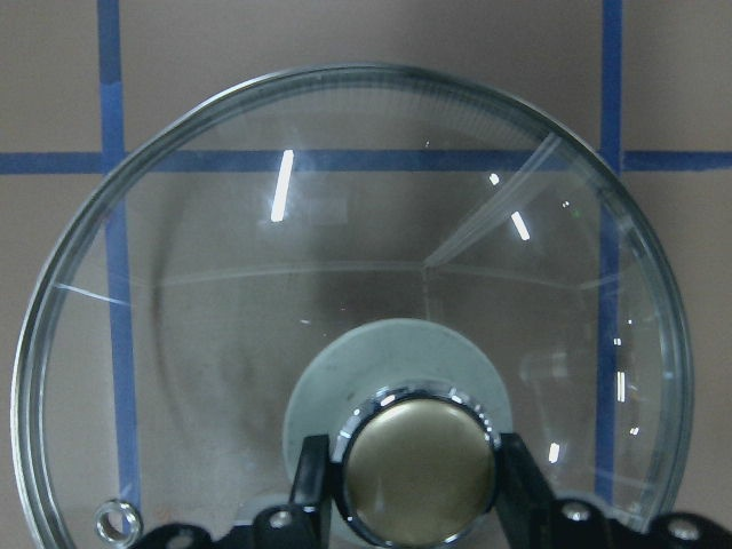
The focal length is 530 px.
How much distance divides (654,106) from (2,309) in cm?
32.3

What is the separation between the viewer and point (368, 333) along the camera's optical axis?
183 mm

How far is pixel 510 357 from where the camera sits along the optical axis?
25.6 centimetres

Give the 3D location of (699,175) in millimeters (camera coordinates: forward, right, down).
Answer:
(261, 163, -50)

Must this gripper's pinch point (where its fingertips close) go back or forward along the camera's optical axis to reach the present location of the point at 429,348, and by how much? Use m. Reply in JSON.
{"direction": "forward", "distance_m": 0.019}

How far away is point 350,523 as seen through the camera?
0.463 feet

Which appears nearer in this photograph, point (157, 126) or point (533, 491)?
point (533, 491)

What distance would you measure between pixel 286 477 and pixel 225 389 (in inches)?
2.05

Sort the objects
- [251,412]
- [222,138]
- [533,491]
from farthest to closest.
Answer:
[251,412]
[222,138]
[533,491]

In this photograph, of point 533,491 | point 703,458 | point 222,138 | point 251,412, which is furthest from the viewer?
point 703,458

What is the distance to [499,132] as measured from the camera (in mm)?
239

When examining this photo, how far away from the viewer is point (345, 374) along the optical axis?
6.98 inches

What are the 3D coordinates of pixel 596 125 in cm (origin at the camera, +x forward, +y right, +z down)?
(25.5, 10.9, -7.3)

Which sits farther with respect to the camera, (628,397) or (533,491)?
(628,397)

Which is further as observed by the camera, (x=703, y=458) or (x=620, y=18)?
(x=703, y=458)

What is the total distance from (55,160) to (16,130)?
21 millimetres

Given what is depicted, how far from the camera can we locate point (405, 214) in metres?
0.243

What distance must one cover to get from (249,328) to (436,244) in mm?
96

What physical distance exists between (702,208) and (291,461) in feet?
0.757

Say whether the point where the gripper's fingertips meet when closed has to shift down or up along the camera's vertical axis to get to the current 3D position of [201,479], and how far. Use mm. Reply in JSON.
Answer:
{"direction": "down", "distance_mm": 40}

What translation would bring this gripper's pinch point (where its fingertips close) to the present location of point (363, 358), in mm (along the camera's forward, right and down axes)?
(18, -14, -30)

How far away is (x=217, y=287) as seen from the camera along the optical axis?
0.244 metres

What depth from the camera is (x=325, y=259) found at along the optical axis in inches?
9.60

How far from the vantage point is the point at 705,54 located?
25.5 cm

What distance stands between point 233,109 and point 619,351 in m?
0.206

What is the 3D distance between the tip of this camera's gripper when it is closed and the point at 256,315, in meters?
0.117

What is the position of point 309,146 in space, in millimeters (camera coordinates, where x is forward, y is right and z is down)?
(235, -26, -58)
